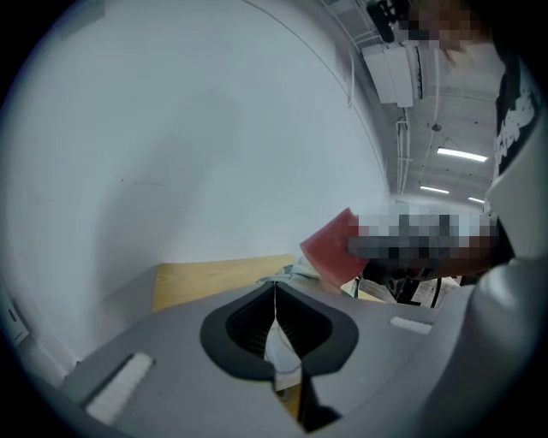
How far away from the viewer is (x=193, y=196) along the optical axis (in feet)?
1.198

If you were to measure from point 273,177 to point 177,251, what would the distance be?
464mm

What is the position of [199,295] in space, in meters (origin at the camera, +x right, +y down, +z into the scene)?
(-0.185, 0.192, 0.263)

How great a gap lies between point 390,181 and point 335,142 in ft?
13.223

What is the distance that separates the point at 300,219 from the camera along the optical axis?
0.710m

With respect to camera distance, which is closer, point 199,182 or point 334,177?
point 199,182

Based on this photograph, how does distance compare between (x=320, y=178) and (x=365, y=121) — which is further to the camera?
(x=365, y=121)

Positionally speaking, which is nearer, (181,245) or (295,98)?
(181,245)

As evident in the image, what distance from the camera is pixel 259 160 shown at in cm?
48.3

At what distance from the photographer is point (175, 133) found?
11.26 inches

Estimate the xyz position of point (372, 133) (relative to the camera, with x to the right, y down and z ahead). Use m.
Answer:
(1.484, -1.283, 1.458)

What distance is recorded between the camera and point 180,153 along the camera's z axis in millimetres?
312

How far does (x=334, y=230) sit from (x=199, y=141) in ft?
1.452

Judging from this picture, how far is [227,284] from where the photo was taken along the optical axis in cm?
33.8

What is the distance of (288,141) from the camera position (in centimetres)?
54.9

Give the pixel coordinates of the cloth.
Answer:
[332, 249]

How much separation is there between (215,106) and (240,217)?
41.0cm

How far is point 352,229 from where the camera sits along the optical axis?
0.567 ft
